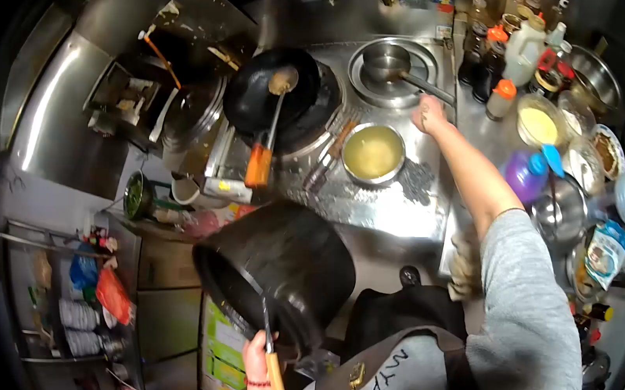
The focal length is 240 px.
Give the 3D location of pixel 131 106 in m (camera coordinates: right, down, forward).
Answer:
(-1.225, -0.591, 1.186)

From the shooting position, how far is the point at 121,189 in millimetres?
1654

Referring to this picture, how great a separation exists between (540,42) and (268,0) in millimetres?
1131

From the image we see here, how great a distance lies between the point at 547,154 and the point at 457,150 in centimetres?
16.4

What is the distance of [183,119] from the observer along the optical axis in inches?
49.25

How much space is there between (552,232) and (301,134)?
816mm

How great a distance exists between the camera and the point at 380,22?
85.7cm

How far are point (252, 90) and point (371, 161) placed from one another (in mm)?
549

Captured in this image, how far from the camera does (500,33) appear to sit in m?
0.374

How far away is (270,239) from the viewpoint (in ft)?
0.881

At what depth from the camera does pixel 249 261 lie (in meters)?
0.240

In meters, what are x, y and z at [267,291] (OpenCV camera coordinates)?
(-0.047, 0.097, 0.227)

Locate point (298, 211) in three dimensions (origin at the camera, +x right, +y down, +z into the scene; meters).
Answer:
(-0.019, 0.022, 0.330)

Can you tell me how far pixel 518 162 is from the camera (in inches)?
12.61

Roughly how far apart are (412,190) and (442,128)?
0.271 m

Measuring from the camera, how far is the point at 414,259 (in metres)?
1.555

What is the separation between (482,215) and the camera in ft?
0.886
